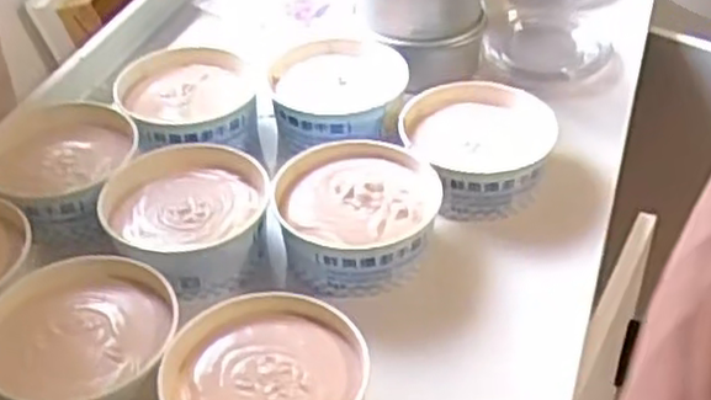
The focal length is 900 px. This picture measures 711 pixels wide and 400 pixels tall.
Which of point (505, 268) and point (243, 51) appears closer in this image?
point (505, 268)

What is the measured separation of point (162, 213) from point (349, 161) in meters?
0.187

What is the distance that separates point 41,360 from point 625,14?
35.66 inches

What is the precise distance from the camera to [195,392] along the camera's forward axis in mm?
682

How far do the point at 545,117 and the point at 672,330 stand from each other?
2.070 ft

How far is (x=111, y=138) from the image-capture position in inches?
37.06

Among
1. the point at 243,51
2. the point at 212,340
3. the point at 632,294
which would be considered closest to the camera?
the point at 212,340

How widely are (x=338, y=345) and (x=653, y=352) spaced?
0.433 metres

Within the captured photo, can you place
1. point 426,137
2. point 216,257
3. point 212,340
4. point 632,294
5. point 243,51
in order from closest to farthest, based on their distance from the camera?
point 212,340
point 216,257
point 426,137
point 632,294
point 243,51

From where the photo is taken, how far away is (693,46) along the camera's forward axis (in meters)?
1.279

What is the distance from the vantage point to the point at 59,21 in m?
1.219

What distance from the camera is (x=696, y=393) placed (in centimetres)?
29.0

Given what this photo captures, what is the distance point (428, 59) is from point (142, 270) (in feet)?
1.507

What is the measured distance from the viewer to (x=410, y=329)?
83.8 centimetres

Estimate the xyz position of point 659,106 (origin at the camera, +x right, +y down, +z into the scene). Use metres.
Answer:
(0.376, -0.116, 1.116)

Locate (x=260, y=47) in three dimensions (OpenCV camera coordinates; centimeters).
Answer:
(-13.9, -22.4, 132.6)

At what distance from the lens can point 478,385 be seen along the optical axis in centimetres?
84.0

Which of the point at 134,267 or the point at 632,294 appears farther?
the point at 632,294

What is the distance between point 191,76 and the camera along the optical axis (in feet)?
3.346

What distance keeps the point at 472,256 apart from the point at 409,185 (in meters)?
0.093

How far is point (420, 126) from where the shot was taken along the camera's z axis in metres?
0.942

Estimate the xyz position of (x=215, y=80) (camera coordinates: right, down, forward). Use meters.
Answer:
(-0.161, -0.137, 1.030)

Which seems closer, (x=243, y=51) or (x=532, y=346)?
(x=532, y=346)
